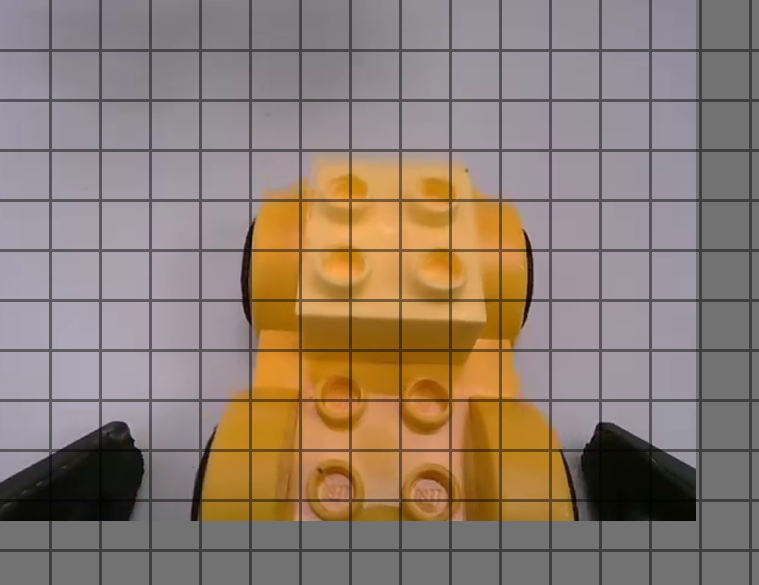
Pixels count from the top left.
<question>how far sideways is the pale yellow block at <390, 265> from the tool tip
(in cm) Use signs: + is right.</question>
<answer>0.5</answer>
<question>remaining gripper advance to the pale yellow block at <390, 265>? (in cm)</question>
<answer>0.6</answer>
